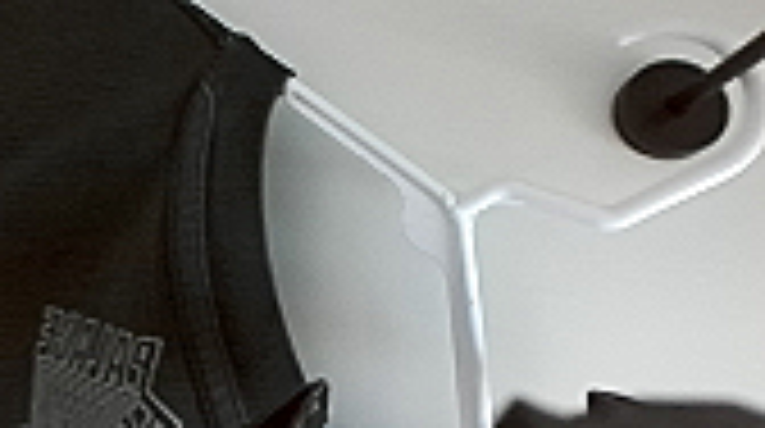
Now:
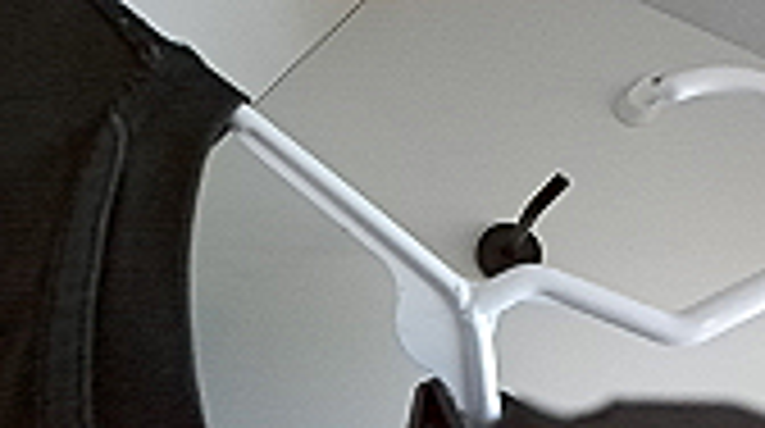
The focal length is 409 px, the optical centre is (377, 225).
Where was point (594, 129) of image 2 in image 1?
out of view
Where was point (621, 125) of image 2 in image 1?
out of view
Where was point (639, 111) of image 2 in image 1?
out of view
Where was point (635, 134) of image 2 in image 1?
out of view
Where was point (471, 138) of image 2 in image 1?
out of view
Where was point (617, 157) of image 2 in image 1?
out of view
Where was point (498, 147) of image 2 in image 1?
out of view
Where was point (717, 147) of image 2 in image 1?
out of view
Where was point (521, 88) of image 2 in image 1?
out of view
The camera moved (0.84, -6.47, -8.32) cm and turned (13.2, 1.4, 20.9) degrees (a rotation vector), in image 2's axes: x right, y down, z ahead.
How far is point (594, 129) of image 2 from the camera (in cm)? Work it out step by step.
In image 1: out of view, so can't triangulate
Depth ~ 28.3 cm
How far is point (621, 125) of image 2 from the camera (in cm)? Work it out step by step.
In image 1: out of view, so can't triangulate
Depth ~ 28.2 cm
